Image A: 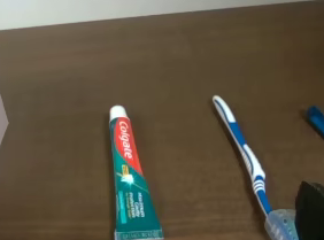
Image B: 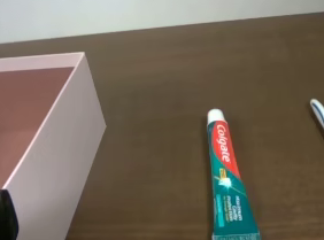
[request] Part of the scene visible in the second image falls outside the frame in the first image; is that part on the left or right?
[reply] left
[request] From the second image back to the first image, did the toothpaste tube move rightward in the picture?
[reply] no
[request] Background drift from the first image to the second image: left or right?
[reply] right
